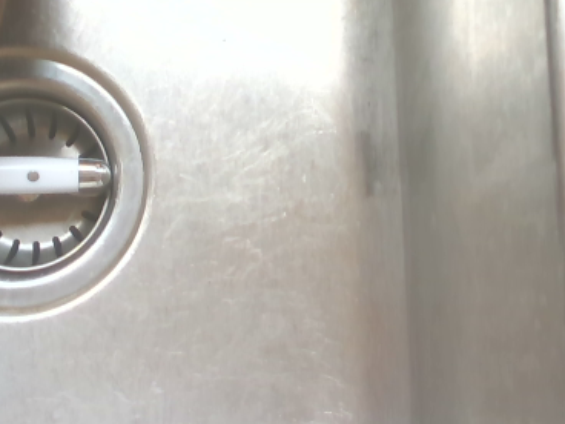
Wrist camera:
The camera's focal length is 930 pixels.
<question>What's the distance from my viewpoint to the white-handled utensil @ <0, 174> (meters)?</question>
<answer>Around 0.406 meters.</answer>
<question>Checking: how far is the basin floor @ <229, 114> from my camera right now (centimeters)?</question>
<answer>Around 41.9 centimeters.</answer>
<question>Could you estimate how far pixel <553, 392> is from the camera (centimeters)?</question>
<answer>Around 22.9 centimeters.</answer>
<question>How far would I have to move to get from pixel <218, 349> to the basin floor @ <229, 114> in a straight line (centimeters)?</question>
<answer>Around 10.5 centimeters.</answer>
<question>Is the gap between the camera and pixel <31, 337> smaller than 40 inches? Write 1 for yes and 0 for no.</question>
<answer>1</answer>
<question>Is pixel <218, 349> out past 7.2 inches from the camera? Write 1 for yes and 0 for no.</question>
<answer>1</answer>
